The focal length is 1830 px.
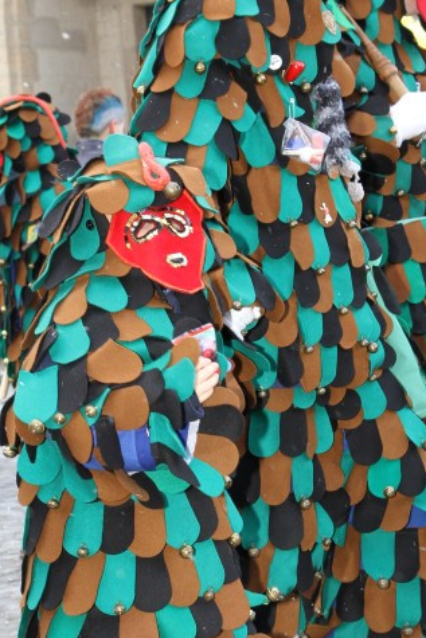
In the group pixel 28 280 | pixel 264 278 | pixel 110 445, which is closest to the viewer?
pixel 110 445

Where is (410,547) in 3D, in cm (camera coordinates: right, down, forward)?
(43, 50, 401)

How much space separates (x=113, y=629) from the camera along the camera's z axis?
10.6ft

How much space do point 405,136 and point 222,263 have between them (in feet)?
4.24

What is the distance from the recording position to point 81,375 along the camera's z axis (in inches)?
124

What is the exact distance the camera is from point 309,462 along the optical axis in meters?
3.83

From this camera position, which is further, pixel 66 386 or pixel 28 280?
pixel 28 280

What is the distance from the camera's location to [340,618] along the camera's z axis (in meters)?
3.98

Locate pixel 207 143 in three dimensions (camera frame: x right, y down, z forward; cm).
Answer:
(-1, -37, 381)

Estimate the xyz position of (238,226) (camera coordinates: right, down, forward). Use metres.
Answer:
(0.05, -0.20, 3.88)

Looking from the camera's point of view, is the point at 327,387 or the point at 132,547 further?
the point at 327,387

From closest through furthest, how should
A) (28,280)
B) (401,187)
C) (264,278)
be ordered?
(264,278), (401,187), (28,280)

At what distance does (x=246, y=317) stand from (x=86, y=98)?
5.40 metres

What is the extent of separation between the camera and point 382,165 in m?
4.87

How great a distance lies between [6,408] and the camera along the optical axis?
3492mm

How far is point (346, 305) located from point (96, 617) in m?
0.99

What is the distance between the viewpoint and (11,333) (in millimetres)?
8103

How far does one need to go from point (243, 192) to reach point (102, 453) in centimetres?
97

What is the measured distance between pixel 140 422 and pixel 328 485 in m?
0.91

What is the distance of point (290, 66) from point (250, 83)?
0.11 m

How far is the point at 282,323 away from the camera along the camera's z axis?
150 inches

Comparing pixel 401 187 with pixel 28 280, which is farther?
pixel 28 280

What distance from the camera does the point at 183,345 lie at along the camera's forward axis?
318cm
